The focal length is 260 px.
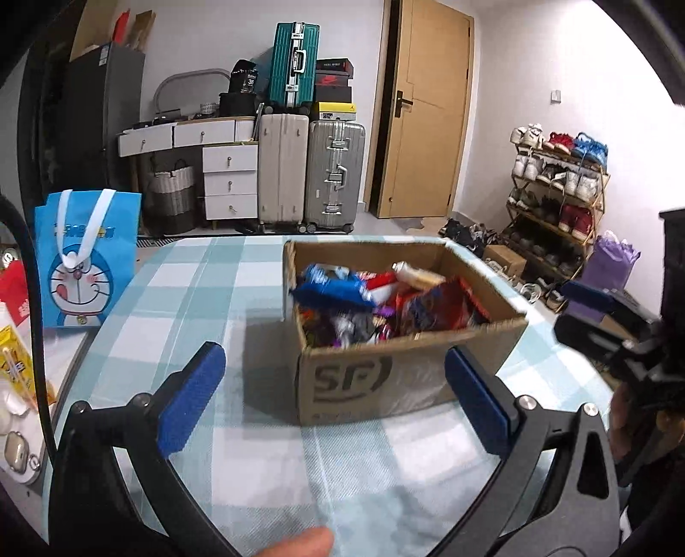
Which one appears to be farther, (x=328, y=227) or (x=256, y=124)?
(x=328, y=227)

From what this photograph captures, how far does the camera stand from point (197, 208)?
187.3 cm

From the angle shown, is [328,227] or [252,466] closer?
[252,466]

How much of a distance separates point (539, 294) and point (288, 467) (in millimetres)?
1591

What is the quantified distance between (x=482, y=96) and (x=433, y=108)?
72.0 centimetres

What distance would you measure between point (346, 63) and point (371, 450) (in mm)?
2257

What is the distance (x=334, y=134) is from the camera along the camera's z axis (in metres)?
1.687

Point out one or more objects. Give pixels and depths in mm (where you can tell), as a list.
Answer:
- brown cardboard box [377,386]: 194 mm
- shoe rack [557,193]
- blue Doraemon bag [86,262]
- door [424,112]: 2268 mm
- checked tablecloth [180,291]: 390 mm
- blue pack [330,289]: 208 mm

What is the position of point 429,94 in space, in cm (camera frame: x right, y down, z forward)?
(99.3, -181.5, 218.3)

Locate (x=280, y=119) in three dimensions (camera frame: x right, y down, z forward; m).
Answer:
(-0.369, -1.019, 1.570)

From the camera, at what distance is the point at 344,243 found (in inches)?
12.70

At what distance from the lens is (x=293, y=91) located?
5.197 ft

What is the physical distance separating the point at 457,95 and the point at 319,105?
1783 millimetres

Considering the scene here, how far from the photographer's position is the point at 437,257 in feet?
1.152

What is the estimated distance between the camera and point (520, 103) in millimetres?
1664

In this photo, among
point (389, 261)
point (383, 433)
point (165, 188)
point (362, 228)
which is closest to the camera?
point (383, 433)

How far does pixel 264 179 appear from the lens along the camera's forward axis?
69.40 inches

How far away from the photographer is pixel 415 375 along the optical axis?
195mm
